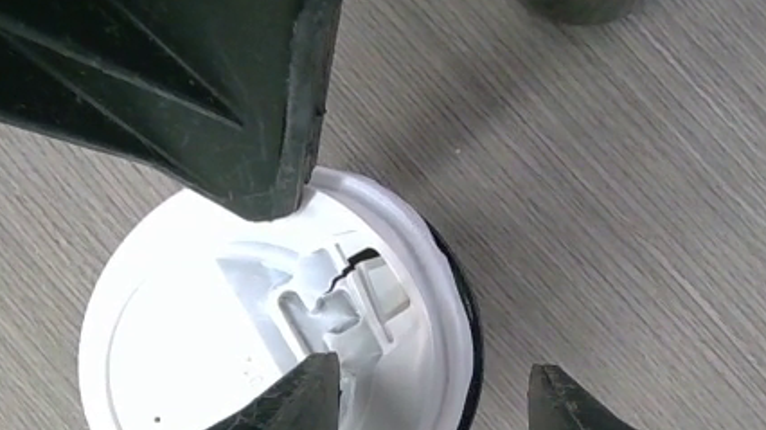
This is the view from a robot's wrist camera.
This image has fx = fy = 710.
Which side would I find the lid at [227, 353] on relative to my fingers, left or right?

The answer is left.

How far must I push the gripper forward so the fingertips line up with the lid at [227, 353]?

Roughly 0.8 cm ahead of the tips.

